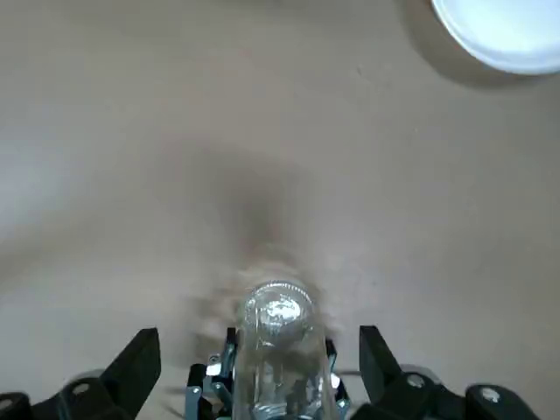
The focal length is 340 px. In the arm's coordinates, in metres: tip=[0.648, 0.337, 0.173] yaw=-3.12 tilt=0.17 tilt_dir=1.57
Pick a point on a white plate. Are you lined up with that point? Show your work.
White plate: pixel (507, 31)
Going straight down, the gripper lands at: (272, 218)
Gap right in the image ≈ 0.187 m
Gap up in the image ≈ 0.155 m
Image right, in the arm's axes = (cos(yaw), sin(yaw)) = (cos(-3.12), sin(-3.12)) = (-1.000, -0.022)
Image up, in the arm's axes = (-sin(yaw), cos(yaw)) = (0.022, -1.000)
Move = gap right * image right + gap up * image up = 0.187 * (-1.000, -0.022) + 0.155 * (0.022, -1.000) = (-0.184, -0.159) m
New position = tip + move = (0.648, 0.337) + (-0.184, -0.159) = (0.464, 0.178) m
Distance to move = sqrt((-0.184)^2 + (-0.159)^2) = 0.243 m
Lined up (within 0.02 m)? 0.243 >= 0.02, so no
